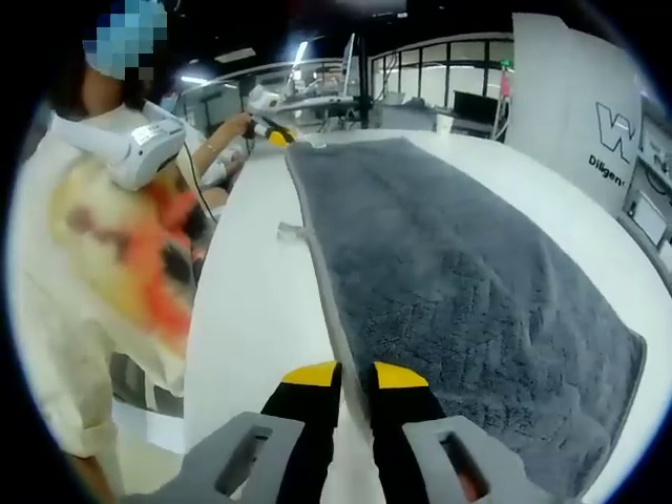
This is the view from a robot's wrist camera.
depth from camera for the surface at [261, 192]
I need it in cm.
32.7cm from the camera.
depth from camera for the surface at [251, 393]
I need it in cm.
11.5cm from the camera.
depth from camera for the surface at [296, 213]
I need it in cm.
27.1cm from the camera.
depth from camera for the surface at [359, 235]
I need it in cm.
22.7cm from the camera.
